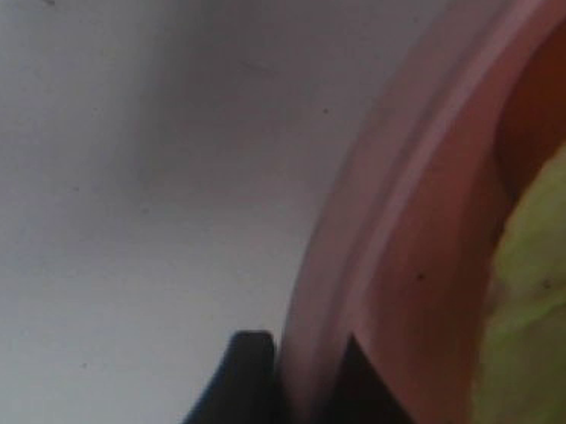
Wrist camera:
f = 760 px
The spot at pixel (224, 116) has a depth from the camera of 21.1 centimeters.
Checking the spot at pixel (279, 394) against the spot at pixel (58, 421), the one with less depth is the spot at pixel (279, 394).
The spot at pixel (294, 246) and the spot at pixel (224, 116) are 4.8 centimeters apart.
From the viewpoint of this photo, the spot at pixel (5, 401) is 21.3 centimeters away.
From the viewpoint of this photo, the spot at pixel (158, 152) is 20.7 centimeters away.
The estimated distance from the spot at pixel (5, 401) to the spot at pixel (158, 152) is 8.1 centimeters.
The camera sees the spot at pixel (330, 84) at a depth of 22.0 centimeters.
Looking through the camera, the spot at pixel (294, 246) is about 23.3 centimeters away.
